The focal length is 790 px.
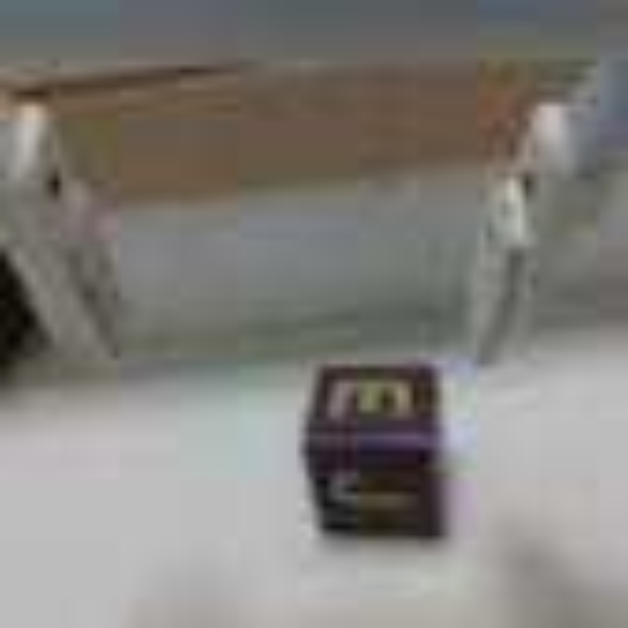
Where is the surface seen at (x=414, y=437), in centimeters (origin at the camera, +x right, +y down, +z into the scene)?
(2.4, 3.1, 20.1)

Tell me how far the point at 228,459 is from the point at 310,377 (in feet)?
0.150

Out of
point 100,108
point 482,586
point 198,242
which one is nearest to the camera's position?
point 482,586

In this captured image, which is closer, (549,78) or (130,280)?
(549,78)

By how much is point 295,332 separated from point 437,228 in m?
0.067

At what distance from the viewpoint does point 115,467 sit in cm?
25.4

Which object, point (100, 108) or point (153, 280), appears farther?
point (153, 280)

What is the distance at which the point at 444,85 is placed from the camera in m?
0.238

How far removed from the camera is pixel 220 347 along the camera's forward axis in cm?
30.1

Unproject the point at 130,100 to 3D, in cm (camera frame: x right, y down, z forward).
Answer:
(-5.7, -6.5, 23.8)

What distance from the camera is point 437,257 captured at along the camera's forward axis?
29.3cm

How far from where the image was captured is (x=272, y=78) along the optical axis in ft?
0.773

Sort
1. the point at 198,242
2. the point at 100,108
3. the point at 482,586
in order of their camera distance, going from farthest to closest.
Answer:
the point at 198,242, the point at 100,108, the point at 482,586

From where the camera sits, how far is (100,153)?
0.248m

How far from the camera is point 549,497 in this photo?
221 millimetres

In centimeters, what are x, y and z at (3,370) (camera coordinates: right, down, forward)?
(-12.4, 2.2, 30.9)

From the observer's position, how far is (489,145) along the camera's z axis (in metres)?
0.250

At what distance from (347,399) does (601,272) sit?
0.437 feet

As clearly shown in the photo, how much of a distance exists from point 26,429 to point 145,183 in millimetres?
97

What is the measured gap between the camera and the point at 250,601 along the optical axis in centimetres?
20.6

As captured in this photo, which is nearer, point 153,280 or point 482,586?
point 482,586

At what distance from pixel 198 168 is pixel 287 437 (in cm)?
9.2

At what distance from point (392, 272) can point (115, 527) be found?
0.438 feet
